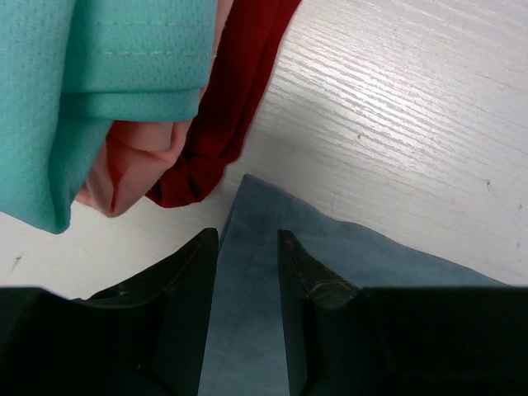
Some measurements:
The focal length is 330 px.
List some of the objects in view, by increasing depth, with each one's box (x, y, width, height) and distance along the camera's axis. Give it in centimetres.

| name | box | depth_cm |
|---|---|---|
| turquoise cloth | [0, 0, 217, 233] | 7.0 |
| pink cloth | [76, 0, 157, 217] | 11.2 |
| dark red cloth | [147, 0, 154, 208] | 13.2 |
| blue-gray cloth | [199, 176, 301, 220] | 18.7 |

